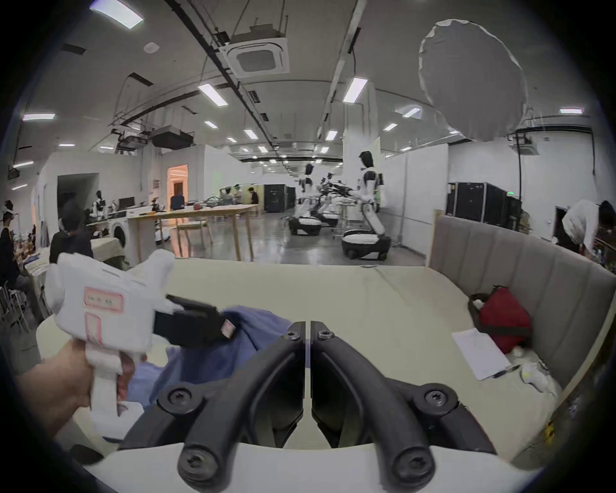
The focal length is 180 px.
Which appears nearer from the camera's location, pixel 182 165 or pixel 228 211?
pixel 228 211

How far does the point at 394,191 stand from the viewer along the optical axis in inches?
127.15

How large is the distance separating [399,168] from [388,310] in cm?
325.8

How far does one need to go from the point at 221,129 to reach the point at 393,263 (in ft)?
28.175

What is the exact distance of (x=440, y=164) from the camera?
196.4 cm

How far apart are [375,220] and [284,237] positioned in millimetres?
2011

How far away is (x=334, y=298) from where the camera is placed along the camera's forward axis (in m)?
0.715

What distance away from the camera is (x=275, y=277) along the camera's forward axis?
0.896 meters

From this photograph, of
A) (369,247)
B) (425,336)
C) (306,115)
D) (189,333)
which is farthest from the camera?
(306,115)

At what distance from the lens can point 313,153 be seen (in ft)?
25.945

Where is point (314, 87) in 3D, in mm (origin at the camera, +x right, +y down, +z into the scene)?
(229, -5624, 4825)

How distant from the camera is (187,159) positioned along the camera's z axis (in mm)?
5624

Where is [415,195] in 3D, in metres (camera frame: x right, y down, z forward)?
(1.797, -0.850, 2.628)

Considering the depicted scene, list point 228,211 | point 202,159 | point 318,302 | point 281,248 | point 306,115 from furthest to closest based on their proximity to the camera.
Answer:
point 306,115, point 202,159, point 281,248, point 228,211, point 318,302

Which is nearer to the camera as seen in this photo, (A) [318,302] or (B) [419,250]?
(A) [318,302]

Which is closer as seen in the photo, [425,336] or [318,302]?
[425,336]

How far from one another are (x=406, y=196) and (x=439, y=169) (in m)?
0.908

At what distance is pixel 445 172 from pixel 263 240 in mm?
3369

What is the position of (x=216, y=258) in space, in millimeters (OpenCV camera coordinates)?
(-1390, 172, 2534)

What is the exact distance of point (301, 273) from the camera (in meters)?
0.958

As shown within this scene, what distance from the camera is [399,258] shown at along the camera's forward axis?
2527 mm

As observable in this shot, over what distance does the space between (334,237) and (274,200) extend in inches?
194.33

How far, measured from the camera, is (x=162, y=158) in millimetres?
5450
